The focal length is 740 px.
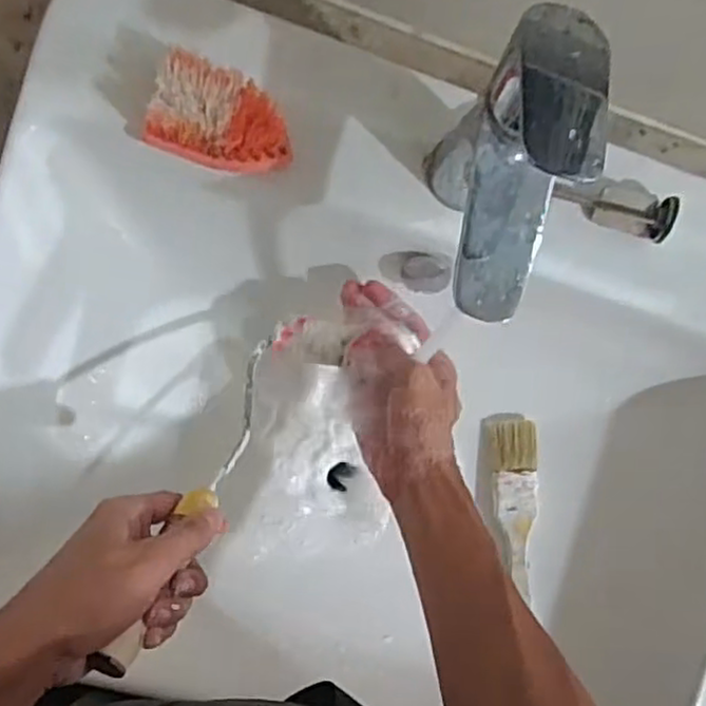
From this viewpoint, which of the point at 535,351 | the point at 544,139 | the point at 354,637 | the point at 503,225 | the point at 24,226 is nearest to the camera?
the point at 544,139

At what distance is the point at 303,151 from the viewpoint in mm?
548

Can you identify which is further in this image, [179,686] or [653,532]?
[653,532]

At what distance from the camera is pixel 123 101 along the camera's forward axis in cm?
50.6

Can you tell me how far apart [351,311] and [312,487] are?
0.15 metres

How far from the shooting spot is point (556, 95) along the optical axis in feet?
1.24

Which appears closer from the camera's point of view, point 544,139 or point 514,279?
point 544,139

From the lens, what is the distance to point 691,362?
588mm

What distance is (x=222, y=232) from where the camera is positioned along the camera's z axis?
58.9 cm

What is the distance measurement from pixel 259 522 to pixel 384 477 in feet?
0.48

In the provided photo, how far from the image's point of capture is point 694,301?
56.5cm

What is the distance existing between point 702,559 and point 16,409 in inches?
20.56

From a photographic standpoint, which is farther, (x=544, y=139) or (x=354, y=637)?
(x=354, y=637)

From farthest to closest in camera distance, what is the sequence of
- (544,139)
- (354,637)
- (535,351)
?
(535,351)
(354,637)
(544,139)

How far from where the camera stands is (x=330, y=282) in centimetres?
59.6

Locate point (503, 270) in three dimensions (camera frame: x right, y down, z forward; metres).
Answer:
(0.081, -0.041, 0.419)

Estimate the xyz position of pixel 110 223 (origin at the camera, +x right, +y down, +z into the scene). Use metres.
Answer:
(-0.177, -0.089, 0.552)

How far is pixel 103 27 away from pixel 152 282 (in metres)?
0.17

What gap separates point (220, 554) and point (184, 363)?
158mm

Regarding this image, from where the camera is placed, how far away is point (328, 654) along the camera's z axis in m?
0.57

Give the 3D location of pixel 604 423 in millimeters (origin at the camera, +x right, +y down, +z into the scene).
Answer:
(210, 64, 628)

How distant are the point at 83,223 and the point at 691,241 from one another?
0.43m

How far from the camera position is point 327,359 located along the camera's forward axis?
0.55 m
